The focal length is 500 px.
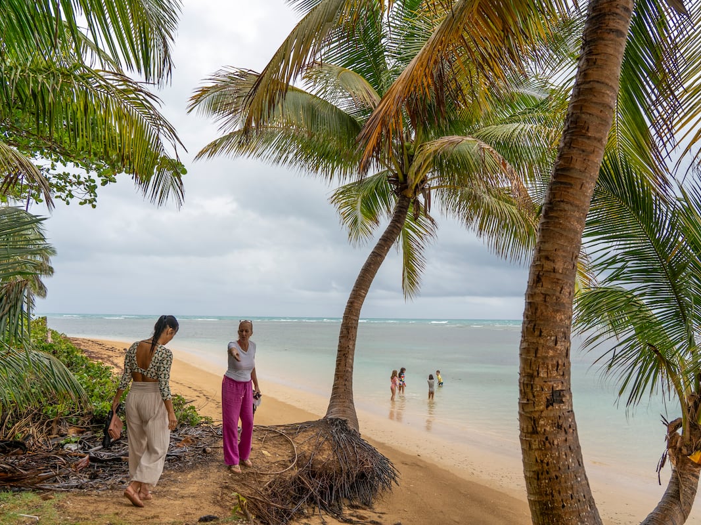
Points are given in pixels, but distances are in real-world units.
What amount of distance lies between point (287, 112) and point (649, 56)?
190 inches

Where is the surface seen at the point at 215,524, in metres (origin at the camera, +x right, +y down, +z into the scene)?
(-1.18, 2.31, 4.39)

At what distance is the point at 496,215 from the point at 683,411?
5.30 metres

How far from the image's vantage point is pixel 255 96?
4848mm

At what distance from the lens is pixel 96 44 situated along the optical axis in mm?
3944

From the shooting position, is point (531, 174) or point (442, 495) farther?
point (531, 174)

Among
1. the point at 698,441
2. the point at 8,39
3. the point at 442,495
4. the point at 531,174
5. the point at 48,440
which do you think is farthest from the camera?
the point at 531,174

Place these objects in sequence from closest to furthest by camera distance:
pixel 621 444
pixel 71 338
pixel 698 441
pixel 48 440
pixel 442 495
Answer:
1. pixel 698 441
2. pixel 48 440
3. pixel 442 495
4. pixel 621 444
5. pixel 71 338

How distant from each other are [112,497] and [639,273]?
17.5ft

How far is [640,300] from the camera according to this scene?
470cm

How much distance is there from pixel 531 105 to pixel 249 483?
26.8 feet

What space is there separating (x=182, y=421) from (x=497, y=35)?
6408mm

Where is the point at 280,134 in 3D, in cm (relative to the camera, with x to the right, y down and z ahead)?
(-120, -221, 860)

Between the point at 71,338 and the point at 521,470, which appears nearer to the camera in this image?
the point at 521,470

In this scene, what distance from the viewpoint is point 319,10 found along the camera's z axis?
465 centimetres

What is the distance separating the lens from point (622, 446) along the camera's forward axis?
12138 millimetres

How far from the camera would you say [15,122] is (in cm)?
496

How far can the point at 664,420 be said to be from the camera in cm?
474

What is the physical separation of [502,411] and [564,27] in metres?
13.0

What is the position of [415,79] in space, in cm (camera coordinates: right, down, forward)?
(51, -142, 386)

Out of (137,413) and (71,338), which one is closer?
(137,413)

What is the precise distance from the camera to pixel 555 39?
16.6ft

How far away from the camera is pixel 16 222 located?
13.9 feet
